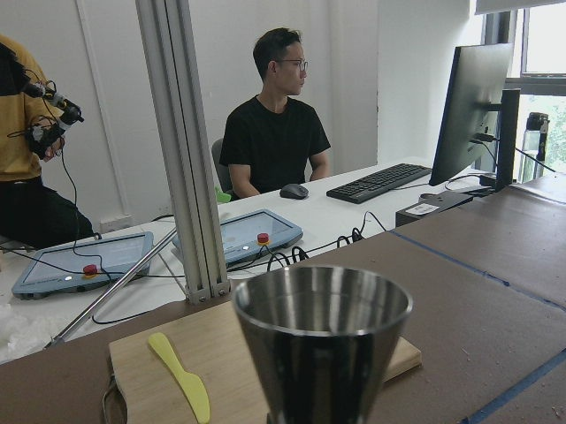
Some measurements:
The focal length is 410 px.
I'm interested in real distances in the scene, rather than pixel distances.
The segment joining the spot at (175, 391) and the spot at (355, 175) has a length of 4.1 feet.
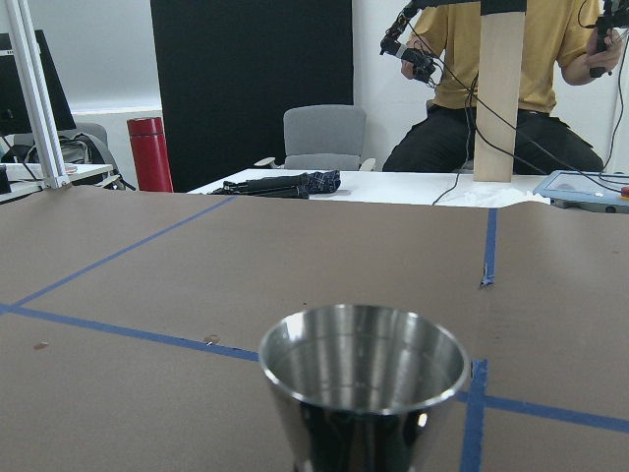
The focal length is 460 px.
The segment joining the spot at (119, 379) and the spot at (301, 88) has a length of 7.6 feet.
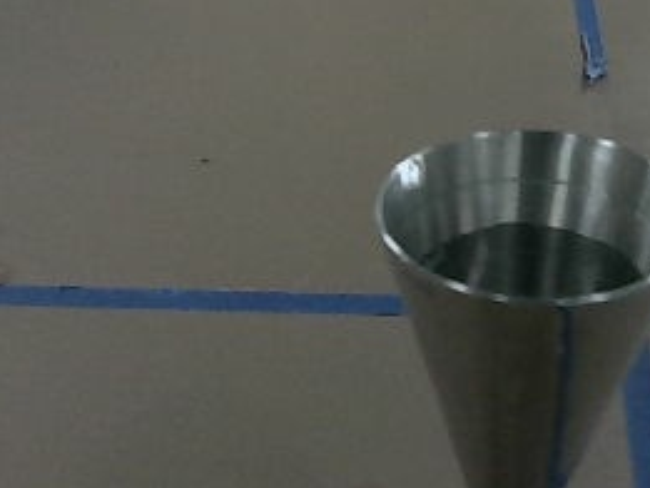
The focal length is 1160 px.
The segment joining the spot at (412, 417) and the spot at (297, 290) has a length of 0.2 feet.
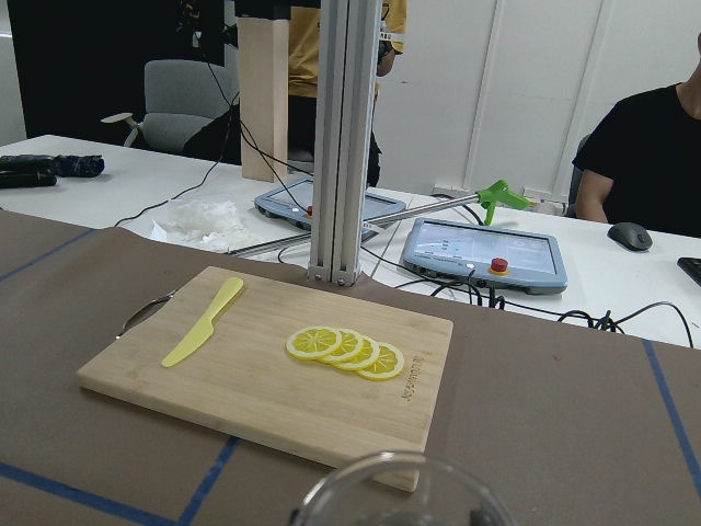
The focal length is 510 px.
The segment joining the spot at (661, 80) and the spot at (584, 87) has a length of 1.0 feet.
